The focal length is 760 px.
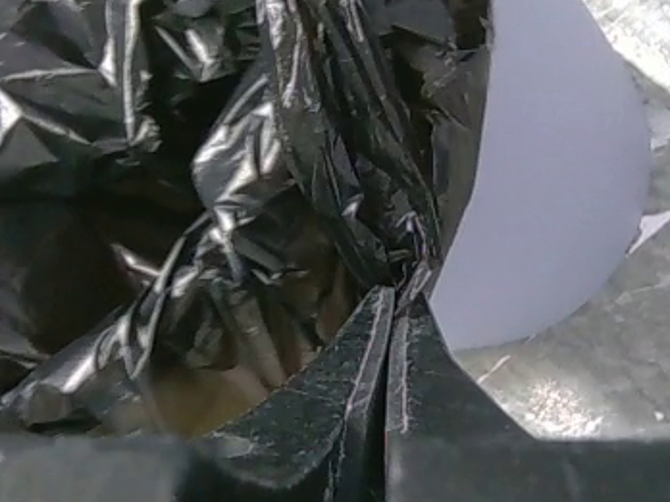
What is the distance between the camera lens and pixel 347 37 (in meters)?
0.145

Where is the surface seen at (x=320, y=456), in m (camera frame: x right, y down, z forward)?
(-0.001, 0.019, 0.072)

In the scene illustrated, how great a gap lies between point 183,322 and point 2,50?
113mm

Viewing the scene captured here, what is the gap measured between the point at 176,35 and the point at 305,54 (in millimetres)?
74

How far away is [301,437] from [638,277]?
0.317 meters

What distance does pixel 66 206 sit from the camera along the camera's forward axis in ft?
0.804

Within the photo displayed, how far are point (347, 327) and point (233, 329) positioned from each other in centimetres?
6.9

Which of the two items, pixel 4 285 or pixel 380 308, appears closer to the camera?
pixel 380 308

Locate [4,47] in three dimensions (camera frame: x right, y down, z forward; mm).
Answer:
(-98, -61, 236)

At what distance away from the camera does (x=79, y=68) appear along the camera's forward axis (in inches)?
8.83

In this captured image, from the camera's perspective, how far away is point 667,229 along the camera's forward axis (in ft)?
1.152

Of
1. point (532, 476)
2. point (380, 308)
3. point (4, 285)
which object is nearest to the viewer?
point (532, 476)

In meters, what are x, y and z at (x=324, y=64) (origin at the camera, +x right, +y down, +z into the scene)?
(-0.002, -0.036, 0.146)

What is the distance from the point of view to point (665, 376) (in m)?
0.345

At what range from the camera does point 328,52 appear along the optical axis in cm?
14.6

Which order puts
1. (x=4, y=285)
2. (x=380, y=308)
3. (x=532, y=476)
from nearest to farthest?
(x=532, y=476) → (x=380, y=308) → (x=4, y=285)

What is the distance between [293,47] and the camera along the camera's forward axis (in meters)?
0.143

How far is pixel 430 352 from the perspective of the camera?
0.107 meters

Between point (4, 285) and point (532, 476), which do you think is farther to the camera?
point (4, 285)

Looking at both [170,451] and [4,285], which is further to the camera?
[4,285]

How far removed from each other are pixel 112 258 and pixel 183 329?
0.071m

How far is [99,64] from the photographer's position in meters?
0.220

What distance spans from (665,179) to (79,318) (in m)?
0.270
